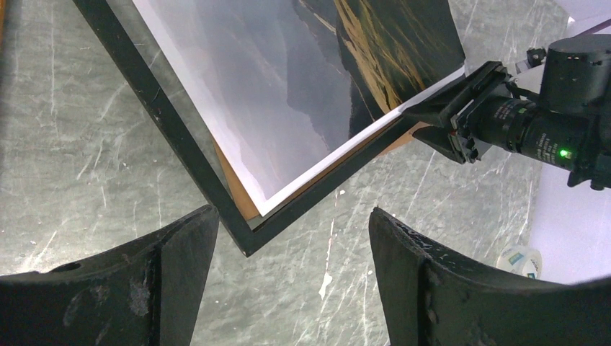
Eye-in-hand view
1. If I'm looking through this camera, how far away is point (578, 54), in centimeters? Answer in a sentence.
The depth of point (578, 54) is 25.7 centimeters.
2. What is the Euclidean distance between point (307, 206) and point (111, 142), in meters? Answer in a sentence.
The Euclidean distance from point (307, 206) to point (111, 142) measures 0.222 meters.
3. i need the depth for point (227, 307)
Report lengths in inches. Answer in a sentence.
Point (227, 307) sits 14.4 inches from the camera.
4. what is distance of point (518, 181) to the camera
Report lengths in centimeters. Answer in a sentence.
The range from the camera to point (518, 181) is 68.6 centimeters.
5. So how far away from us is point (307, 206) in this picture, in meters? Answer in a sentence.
Point (307, 206) has a depth from the camera of 0.391 meters.
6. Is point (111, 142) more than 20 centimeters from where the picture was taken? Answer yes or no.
Yes.
